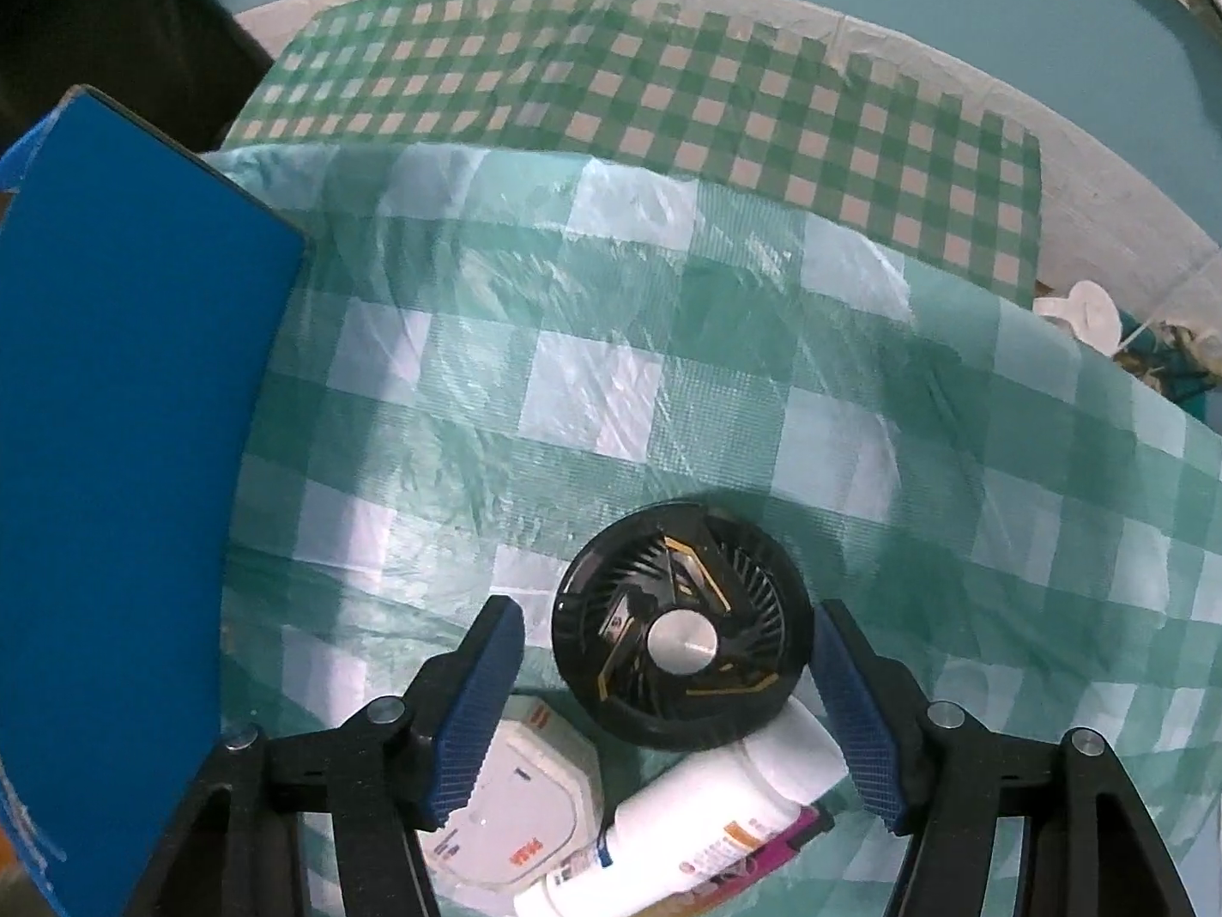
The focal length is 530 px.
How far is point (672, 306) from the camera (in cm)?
13.7
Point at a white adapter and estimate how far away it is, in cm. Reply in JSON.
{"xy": [521, 819], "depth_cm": 11.5}
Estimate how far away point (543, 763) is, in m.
0.116
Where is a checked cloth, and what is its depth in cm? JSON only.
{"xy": [684, 347], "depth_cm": 13.7}
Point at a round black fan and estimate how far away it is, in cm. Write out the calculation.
Pixel: (681, 635)
Opposite edges: (564, 578), (798, 678)
Apparent span = sqrt((798 - 564)**2 + (678 - 578)**2) = 254 px
Physical span ~ 5.6 cm
Depth = focal length * physical span / apparent span = 530 * 5.6 / 254 = 11.7 cm
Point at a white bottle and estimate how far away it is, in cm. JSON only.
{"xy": [684, 838], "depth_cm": 10.5}
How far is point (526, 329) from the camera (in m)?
0.138
